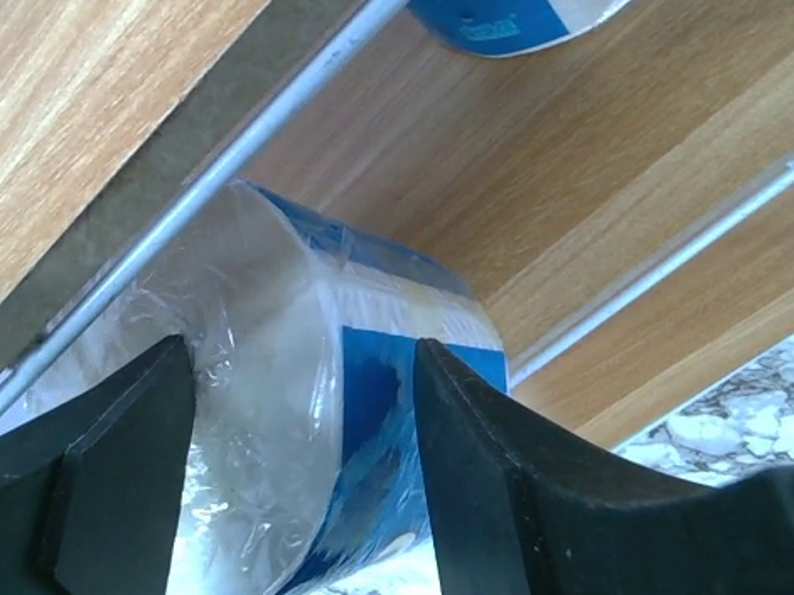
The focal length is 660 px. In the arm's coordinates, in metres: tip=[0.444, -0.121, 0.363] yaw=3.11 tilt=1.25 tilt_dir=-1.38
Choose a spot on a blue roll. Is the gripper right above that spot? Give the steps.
Blue roll: pixel (378, 322)
Spot straight below the gripper: (301, 354)
Gap right in the image ≈ 0.019 m
Gap up in the image ≈ 0.005 m
Image right, in the arm's axes = (cos(yaw), sin(yaw)) = (cos(3.11), sin(3.11)) = (-1.000, 0.032)
Image up, in the arm's axes = (-sin(yaw), cos(yaw)) = (-0.032, -1.000)
Move = gap right · image right + gap up · image up = 0.019 · (-1.000, 0.032) + 0.005 · (-0.032, -1.000) = (-0.019, -0.004) m
Target = tip + move = (0.444, -0.121) + (-0.019, -0.004) = (0.425, -0.125) m
Length of the move = √((-0.019)² + (-0.004)²) = 0.019 m
Lined up (within 0.02 m)? 0.019 < 0.02, so yes
